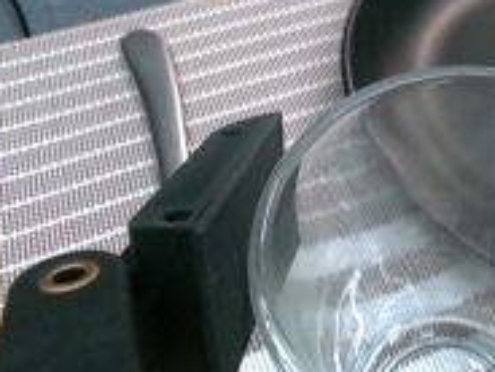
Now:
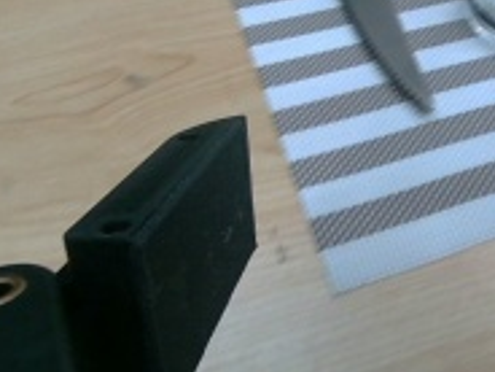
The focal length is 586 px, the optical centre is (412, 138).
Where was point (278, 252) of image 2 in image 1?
out of view
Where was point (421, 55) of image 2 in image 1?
out of view
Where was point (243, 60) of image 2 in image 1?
out of view
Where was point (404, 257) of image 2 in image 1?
out of view
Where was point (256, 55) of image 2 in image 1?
out of view
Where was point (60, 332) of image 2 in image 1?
on the gripper
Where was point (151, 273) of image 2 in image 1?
on the gripper
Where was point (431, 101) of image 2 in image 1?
out of view
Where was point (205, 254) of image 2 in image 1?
on the gripper
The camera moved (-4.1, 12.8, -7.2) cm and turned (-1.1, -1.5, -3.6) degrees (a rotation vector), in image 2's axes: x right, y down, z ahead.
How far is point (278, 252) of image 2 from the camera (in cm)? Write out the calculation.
Same point in image 1: out of view, so can't triangulate
Depth ~ 17.5 cm
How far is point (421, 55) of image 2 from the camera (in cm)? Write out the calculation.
Same point in image 1: out of view, so can't triangulate
Depth ~ 22.6 cm
